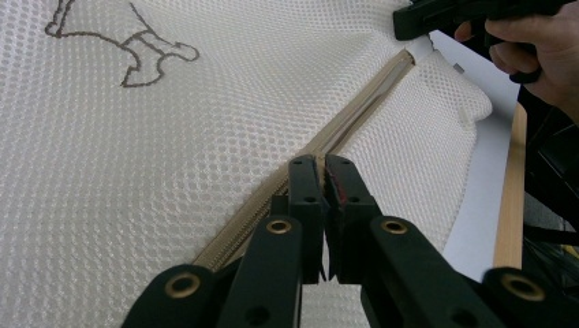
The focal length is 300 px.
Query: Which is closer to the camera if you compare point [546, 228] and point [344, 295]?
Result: Point [344, 295]
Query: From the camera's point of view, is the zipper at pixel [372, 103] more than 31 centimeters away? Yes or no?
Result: No
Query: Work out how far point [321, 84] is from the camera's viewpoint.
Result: 18.1 centimeters
